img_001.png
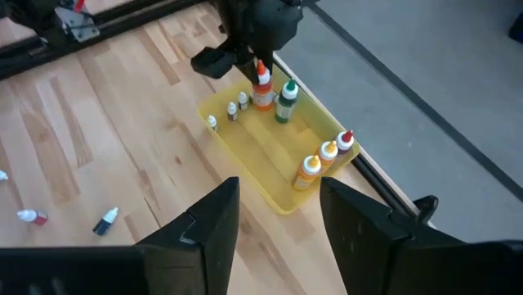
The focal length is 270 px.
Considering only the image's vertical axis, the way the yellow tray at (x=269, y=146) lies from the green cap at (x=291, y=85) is down.
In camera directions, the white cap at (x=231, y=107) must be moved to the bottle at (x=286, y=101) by 10 cm to the right, 1 cm up and 3 cm back.
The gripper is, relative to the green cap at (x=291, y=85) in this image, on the left.
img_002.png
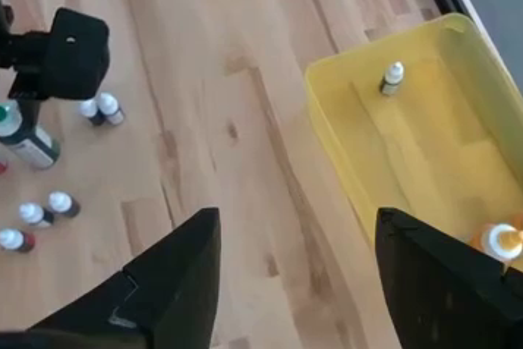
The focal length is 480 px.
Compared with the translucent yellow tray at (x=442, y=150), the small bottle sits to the left in the photo.
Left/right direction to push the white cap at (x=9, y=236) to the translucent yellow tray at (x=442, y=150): right.
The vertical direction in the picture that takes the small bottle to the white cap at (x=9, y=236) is down.
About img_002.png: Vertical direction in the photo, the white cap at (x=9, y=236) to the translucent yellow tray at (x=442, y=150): up.
